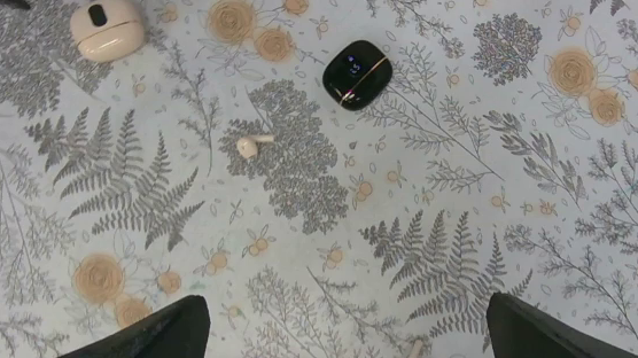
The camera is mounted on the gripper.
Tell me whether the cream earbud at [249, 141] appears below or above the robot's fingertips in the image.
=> Above.
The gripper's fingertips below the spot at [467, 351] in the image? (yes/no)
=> No.
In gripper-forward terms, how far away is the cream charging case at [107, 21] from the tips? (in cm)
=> 29.7
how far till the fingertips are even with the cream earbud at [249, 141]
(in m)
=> 0.232
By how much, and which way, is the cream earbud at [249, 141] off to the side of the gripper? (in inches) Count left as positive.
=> 3.1
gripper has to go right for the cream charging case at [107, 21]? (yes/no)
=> No.
